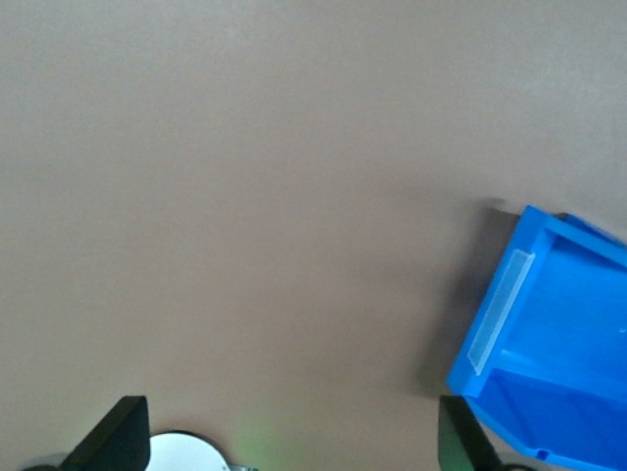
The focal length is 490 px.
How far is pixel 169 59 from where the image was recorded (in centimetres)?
53.1

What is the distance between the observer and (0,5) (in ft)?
1.701

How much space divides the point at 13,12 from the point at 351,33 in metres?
0.353

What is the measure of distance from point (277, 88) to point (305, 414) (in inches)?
16.57

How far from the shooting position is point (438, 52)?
52.3 cm

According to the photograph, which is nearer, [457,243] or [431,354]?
[457,243]

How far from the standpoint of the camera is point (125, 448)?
0.439 ft

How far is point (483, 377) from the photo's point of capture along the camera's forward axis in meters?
0.564

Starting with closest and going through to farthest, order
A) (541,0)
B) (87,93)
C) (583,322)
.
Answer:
(541,0)
(87,93)
(583,322)

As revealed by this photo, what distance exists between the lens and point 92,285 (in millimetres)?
611

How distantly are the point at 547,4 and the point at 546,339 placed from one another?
39.4 centimetres

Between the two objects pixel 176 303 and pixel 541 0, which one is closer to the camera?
pixel 541 0

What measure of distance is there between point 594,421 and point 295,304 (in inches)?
15.44

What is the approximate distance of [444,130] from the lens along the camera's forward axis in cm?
54.6

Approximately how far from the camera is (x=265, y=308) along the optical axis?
0.616 metres

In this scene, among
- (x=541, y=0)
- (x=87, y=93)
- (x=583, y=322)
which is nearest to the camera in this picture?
(x=541, y=0)

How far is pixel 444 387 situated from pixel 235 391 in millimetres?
277

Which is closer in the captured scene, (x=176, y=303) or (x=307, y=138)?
(x=307, y=138)

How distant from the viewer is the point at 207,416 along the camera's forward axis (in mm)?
667

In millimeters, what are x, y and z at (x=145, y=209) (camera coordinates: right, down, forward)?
(-196, -30, 580)

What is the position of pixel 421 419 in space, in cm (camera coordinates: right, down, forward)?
(14.7, 25.0, 66.2)

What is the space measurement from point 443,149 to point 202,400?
44.6 centimetres

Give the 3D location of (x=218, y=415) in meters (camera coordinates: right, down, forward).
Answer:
(-0.129, 0.244, 0.666)
